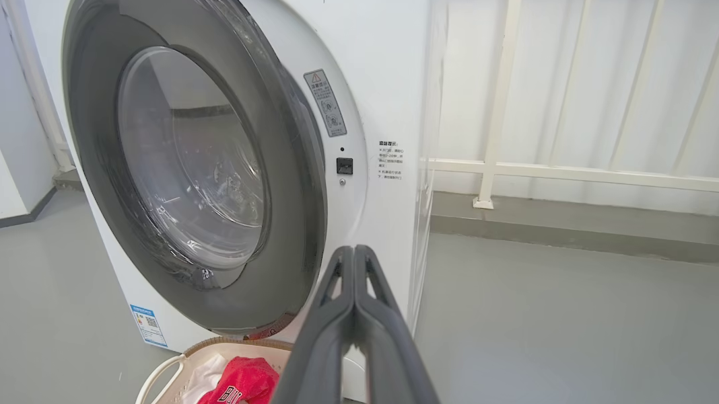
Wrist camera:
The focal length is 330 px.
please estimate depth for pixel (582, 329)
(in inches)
31.9 in
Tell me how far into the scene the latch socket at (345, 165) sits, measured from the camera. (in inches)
17.6 in
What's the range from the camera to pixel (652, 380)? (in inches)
26.3 in
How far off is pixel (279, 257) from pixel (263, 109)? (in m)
0.165 m
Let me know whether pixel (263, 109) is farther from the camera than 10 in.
yes
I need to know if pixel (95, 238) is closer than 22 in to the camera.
no
